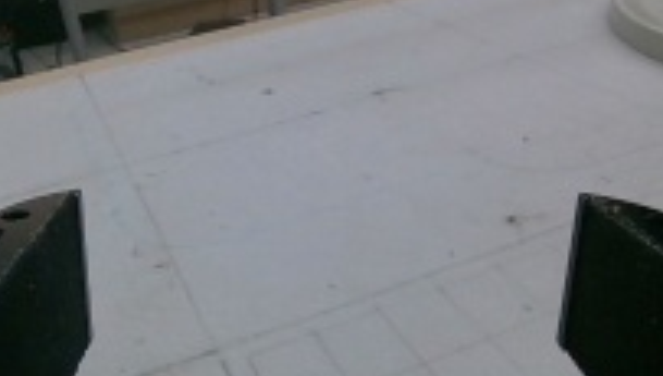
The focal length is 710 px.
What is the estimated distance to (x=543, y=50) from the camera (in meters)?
0.363

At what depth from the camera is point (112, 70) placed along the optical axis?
0.399 metres

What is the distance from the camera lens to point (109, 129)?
327 mm

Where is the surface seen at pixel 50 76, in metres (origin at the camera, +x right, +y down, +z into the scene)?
(-0.164, -0.065, 0.399)

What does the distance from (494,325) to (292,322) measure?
55mm

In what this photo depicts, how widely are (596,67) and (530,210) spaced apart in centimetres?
12.9

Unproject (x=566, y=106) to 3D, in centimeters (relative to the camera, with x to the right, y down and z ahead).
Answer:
(9.7, -3.4, 30.8)

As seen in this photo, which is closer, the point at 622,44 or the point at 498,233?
the point at 498,233

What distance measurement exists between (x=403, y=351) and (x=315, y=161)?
0.111 meters

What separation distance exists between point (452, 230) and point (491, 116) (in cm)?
8.7

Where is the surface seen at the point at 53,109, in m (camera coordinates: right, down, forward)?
(-0.144, -0.041, 0.354)

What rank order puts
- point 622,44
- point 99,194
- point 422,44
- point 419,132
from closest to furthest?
point 99,194
point 419,132
point 622,44
point 422,44

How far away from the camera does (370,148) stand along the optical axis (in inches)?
11.32

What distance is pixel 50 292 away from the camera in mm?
91

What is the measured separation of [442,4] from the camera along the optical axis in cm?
44.3

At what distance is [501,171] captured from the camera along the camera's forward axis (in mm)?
264

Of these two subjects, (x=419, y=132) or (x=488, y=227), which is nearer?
(x=488, y=227)

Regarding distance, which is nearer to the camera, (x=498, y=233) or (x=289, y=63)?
(x=498, y=233)

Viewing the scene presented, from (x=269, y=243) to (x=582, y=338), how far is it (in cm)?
13.8

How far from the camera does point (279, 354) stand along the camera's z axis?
190mm

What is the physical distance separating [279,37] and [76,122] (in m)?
0.137

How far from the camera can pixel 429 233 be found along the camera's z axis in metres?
0.233

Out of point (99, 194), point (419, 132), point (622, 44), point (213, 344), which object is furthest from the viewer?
point (622, 44)
